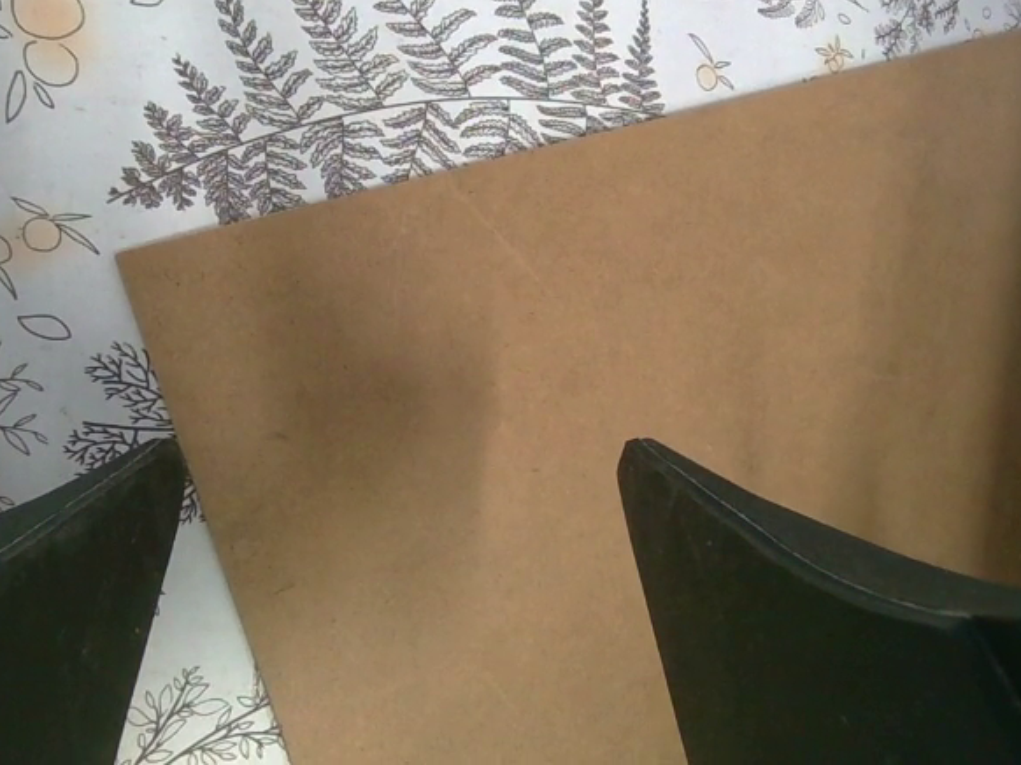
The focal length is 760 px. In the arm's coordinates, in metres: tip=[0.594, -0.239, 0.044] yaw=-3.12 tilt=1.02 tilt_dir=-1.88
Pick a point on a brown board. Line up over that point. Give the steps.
Brown board: pixel (760, 281)
Spot straight below the gripper: (354, 441)
Gap right in the image ≈ 0.136 m
Gap up in the image ≈ 0.047 m
Image right, in the arm's axes = (cos(yaw), sin(yaw)) = (cos(-3.12), sin(-3.12)) = (-1.000, -0.022)
Image up, in the arm's axes = (-sin(yaw), cos(yaw)) = (0.022, -1.000)
Move = gap right · image right + gap up · image up = 0.136 · (-1.000, -0.022) + 0.047 · (0.022, -1.000) = (-0.135, -0.050) m
Target = tip + move = (0.594, -0.239) + (-0.135, -0.050) = (0.459, -0.289) m
Length of the move = √((-0.135)² + (-0.050)²) = 0.144 m
Lined up to begin with (within 0.02 m)? 0.144 ≥ 0.02, so no
